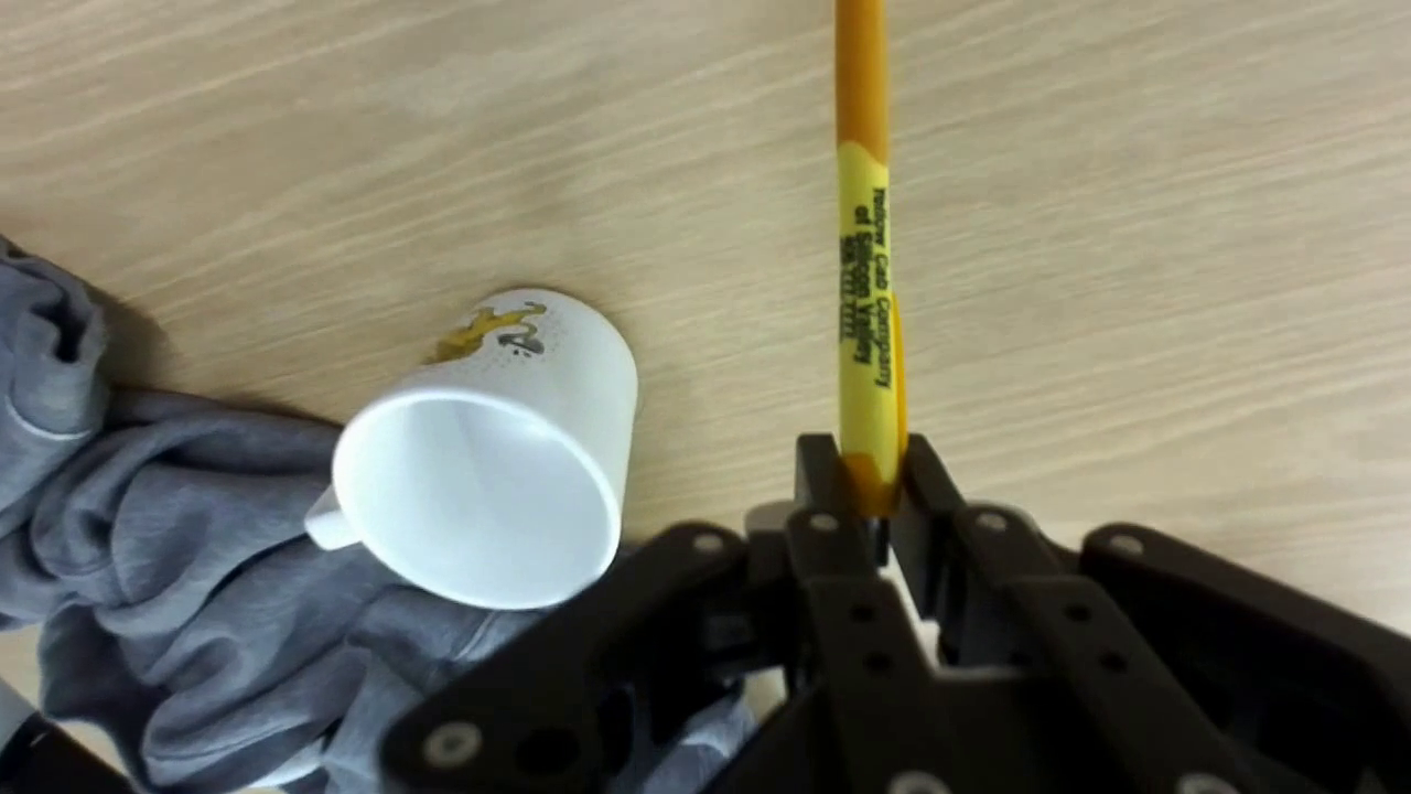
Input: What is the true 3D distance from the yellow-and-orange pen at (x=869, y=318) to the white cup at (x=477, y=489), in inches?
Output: ~8.0 inches
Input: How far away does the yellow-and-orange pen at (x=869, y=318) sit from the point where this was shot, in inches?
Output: ~6.0 inches
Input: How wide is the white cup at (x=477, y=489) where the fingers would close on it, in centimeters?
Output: ~7.8 centimeters
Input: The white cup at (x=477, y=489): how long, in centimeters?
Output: ~11.4 centimeters
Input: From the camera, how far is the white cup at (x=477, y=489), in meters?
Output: ~0.310 meters
